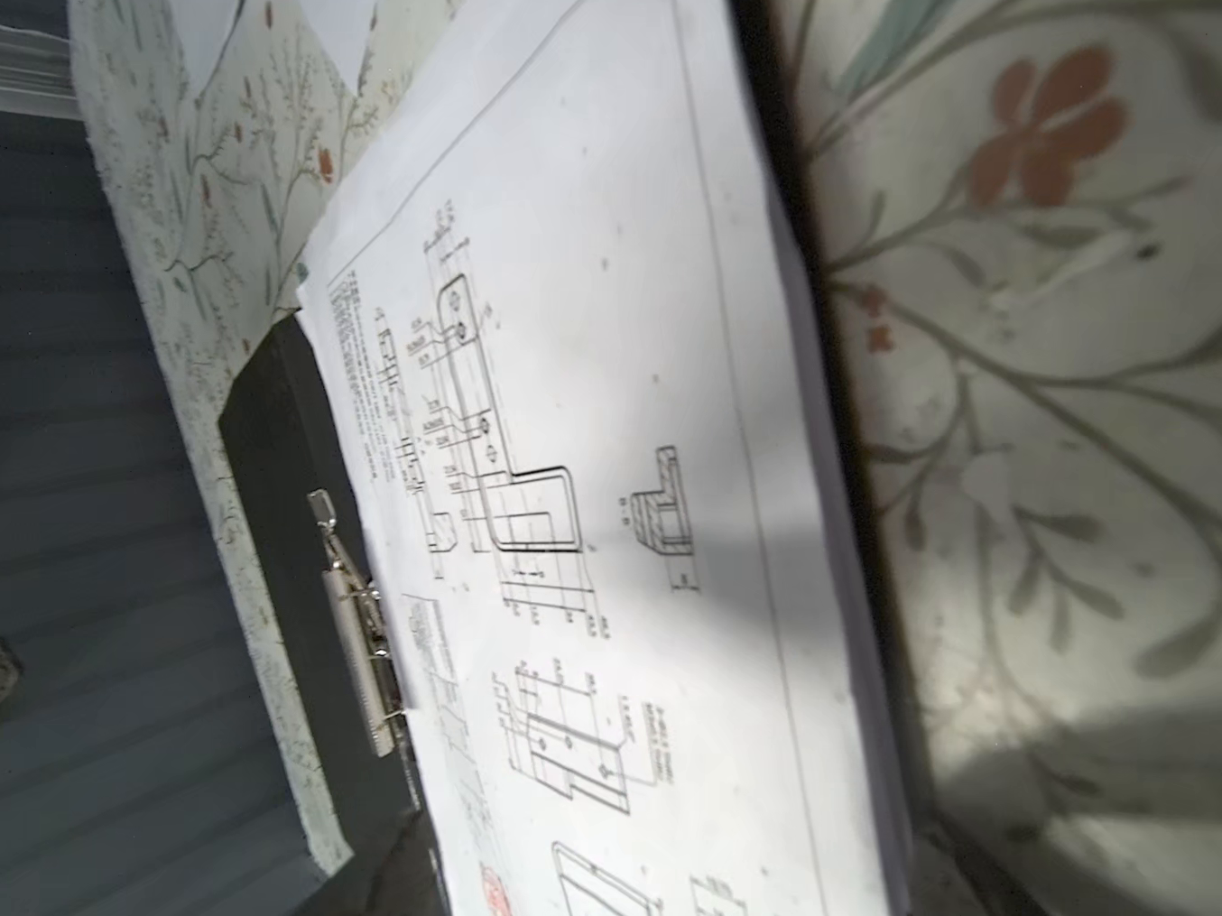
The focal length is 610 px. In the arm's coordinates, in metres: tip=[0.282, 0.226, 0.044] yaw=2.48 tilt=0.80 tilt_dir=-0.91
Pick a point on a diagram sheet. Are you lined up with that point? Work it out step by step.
Diagram sheet: at (544, 299)
Where the gripper would land if it went straight down: (762, 769)
Offset right in the image ≈ -0.058 m
Offset up in the image ≈ 0.078 m
Image right, in the arm's axes = (cos(yaw), sin(yaw)) = (cos(2.48), sin(2.48)) = (-0.789, 0.614)
Image up, in the arm's axes = (-sin(yaw), cos(yaw)) = (-0.614, -0.789)
Move = offset right × image right + offset up × image up = -0.058 × (-0.789, 0.614) + 0.078 × (-0.614, -0.789) = (-0.002, -0.097) m
New position = tip + move = (0.282, 0.226) + (-0.002, -0.097) = (0.280, 0.129) m
Distance to move = √((-0.002)² + (-0.097)²) = 0.097 m
Lined up (within 0.02 m)? 0.097 ≥ 0.02, so no
